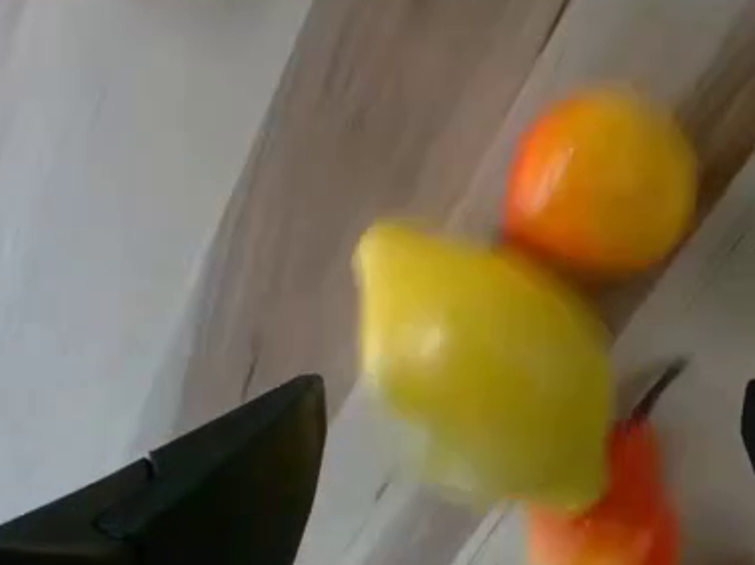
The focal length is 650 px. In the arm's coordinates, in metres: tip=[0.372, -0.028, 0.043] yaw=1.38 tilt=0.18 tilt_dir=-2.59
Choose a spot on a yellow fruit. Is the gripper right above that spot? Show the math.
Yellow fruit: pixel (482, 372)
Going straight down, the gripper lands at: (535, 417)
Error right in the picture ≈ -0.009 m
Error up in the picture ≈ 0.008 m
Picture right, in the arm's axes = (cos(yaw), sin(yaw)) = (cos(1.38), sin(1.38)) = (0.190, 0.982)
Picture up, in the arm's axes = (-sin(yaw), cos(yaw)) = (-0.982, 0.190)
Move = error right × picture right + error up × picture up = -0.009 × (0.190, 0.982) + 0.008 × (-0.982, 0.190) = (-0.010, -0.007) m
New position = tip + move = (0.372, -0.028) + (-0.010, -0.007) = (0.362, -0.035) m
Distance to move = √((-0.010)² + (-0.007)²) = 0.012 m
Lined up (within 0.02 m)? 0.012 < 0.02, so yes
